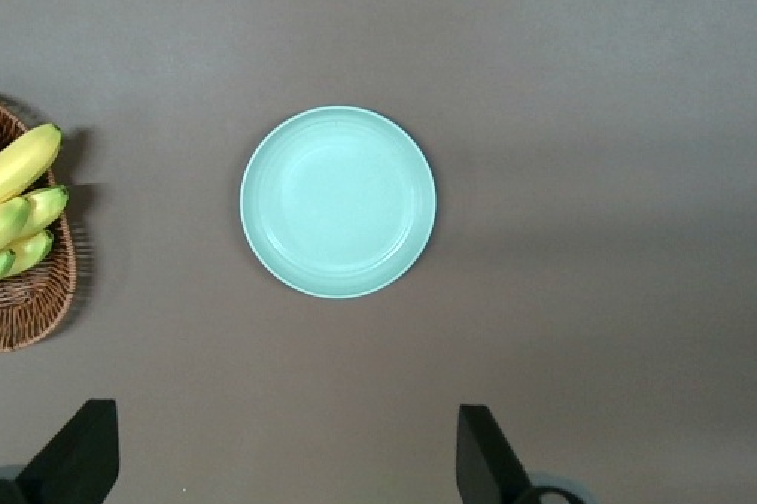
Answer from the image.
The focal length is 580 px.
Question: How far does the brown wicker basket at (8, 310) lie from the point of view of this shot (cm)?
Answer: around 62.9 centimeters

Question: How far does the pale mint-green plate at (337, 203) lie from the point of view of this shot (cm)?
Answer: around 61.0 centimeters

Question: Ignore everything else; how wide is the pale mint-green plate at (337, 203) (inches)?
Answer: around 7.9 inches

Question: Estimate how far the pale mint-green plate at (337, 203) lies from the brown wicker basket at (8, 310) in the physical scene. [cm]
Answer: around 38.0 centimeters

